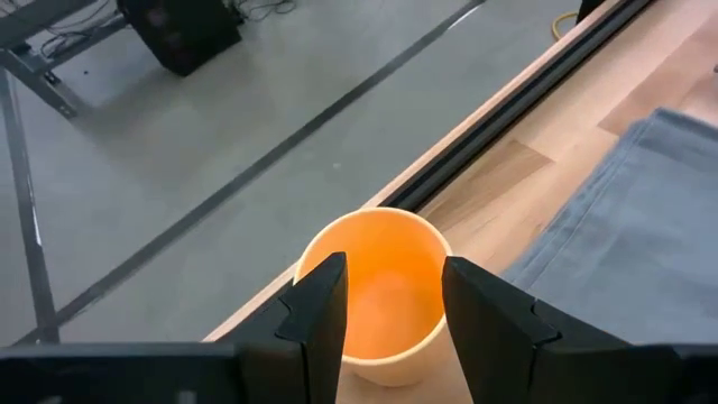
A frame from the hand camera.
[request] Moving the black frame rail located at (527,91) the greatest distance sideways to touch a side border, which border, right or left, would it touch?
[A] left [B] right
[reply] A
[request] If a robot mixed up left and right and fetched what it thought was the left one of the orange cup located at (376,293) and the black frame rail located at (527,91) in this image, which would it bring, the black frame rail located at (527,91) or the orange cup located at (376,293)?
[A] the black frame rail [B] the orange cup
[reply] A
